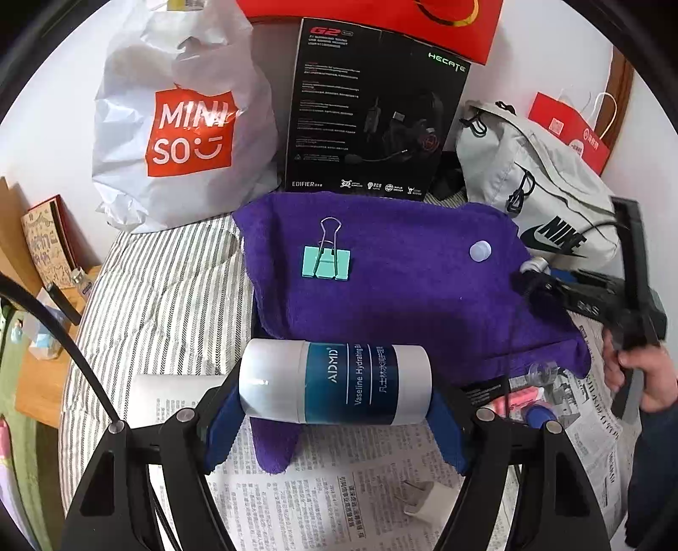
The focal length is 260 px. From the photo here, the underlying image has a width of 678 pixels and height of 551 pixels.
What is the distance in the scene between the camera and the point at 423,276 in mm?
257

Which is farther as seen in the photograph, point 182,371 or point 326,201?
point 326,201

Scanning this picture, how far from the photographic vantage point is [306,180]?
1.031 ft

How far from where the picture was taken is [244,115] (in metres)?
0.173

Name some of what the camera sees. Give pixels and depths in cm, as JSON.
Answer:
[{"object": "Miniso bag", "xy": [182, 127], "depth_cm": 16.2}, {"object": "black headset box", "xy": [373, 114], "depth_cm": 25.3}, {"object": "green binder clip", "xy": [326, 262], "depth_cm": 23.1}, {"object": "white USB light", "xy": [479, 250], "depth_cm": 28.0}, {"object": "purple towel", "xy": [402, 288], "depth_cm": 24.1}, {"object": "pink tube", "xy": [523, 399], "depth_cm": 16.9}]

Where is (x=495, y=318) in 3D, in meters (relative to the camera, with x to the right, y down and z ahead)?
(0.168, 0.025, 0.235)

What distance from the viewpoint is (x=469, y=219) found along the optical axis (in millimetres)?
304

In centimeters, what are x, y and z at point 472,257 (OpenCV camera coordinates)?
(17.1, -4.6, 28.9)

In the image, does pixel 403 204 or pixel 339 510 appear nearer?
pixel 339 510

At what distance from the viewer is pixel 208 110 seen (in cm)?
15.7

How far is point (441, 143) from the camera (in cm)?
29.1

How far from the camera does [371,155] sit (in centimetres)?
29.8

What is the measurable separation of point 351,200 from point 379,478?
26.1cm

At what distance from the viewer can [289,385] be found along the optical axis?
3.44 inches

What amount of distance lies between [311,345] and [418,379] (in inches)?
1.67

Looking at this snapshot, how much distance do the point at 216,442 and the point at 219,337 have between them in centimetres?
13.9

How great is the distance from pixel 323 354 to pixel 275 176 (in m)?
0.284

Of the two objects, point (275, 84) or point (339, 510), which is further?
point (275, 84)
